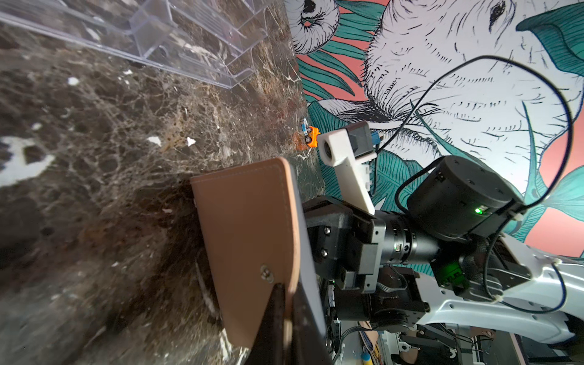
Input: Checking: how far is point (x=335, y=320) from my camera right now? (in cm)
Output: 36.8 cm.
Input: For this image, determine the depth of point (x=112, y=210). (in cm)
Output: 9.6 cm.
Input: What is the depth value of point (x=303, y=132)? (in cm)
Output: 47.6 cm.
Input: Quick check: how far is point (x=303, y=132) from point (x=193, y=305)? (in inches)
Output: 15.8 in.
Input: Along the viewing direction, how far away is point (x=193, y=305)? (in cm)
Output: 12.4 cm.
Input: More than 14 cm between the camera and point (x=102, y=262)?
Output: No.
